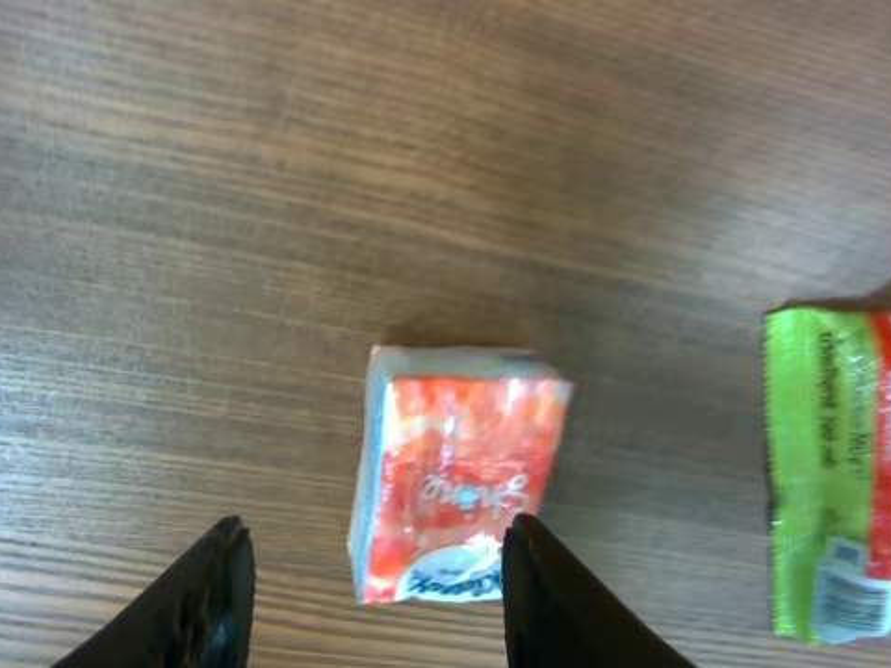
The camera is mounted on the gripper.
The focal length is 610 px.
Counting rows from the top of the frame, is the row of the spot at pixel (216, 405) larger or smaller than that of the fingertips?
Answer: The row number is smaller for the spot at pixel (216, 405).
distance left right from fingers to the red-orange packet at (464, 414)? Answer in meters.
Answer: Probably 0.022 m right.
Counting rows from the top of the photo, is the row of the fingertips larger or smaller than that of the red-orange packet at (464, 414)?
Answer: The row number is larger for the fingertips.
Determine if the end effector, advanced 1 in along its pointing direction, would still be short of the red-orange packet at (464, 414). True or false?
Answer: true
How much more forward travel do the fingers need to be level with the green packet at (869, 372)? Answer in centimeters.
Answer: About 8.6 cm, forward only.
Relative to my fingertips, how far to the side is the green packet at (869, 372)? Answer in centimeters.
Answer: 14.8 cm right to line up with the green packet at (869, 372).
